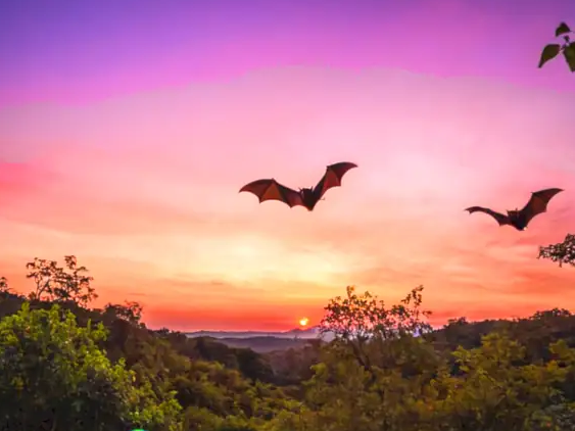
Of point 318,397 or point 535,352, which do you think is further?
point 535,352

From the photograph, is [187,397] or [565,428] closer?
[565,428]

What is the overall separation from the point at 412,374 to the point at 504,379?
3160 millimetres

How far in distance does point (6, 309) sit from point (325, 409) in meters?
23.6

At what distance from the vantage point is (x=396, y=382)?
49.9ft

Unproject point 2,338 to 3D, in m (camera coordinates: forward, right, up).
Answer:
(11.44, -5.89, -2.54)

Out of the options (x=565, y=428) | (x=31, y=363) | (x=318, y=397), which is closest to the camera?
(x=31, y=363)

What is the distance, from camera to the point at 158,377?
95.7 feet

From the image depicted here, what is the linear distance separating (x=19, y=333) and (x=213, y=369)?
25294mm

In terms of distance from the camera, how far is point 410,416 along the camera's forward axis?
14.8 metres

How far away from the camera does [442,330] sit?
1637 inches

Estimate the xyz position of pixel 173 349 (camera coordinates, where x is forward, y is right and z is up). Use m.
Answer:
(37.94, -7.80, -9.15)

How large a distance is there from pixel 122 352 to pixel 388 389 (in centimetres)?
1876

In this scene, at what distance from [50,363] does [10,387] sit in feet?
2.75

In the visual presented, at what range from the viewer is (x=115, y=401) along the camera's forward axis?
37.6ft

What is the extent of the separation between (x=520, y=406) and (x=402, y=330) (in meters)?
3.40

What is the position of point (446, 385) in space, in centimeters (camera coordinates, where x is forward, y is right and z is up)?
(1520, 430, -460)

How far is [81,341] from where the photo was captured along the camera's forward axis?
12645 millimetres

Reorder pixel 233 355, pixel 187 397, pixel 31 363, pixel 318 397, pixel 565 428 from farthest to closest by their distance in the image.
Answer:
pixel 233 355
pixel 187 397
pixel 318 397
pixel 565 428
pixel 31 363

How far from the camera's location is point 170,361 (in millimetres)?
34139

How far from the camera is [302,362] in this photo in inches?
1503

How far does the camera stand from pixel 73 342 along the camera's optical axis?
12463 mm

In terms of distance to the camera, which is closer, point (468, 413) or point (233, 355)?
point (468, 413)
